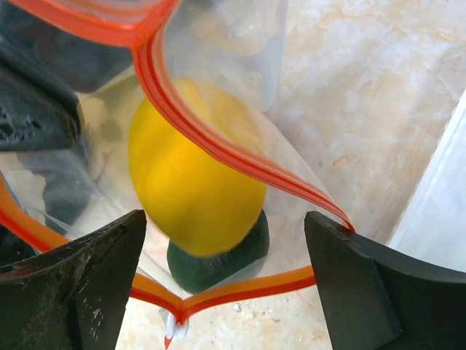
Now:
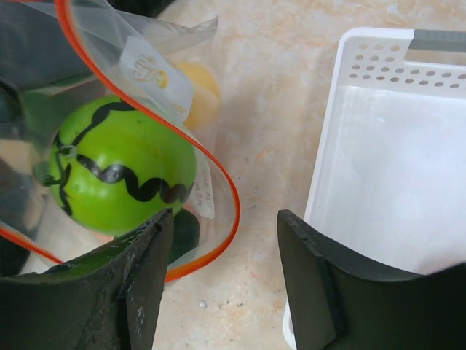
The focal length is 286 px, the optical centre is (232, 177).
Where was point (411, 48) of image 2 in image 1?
out of view
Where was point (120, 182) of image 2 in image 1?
moved
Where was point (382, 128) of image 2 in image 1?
out of view
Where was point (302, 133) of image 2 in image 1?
[396, 146]
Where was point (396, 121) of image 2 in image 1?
out of view
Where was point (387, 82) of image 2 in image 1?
out of view
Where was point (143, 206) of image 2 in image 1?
moved
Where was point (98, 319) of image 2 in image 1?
on the gripper
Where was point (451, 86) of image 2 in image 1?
out of view
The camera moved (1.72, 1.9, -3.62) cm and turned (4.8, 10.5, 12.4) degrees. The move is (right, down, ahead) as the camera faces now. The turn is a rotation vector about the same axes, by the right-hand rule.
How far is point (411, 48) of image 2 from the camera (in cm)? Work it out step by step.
Match in image 1: out of view, so can't triangulate
Depth ≈ 27.2 cm
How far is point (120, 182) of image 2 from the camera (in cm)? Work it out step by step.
Match in image 1: it moved, so can't triangulate
Depth ≈ 13.5 cm
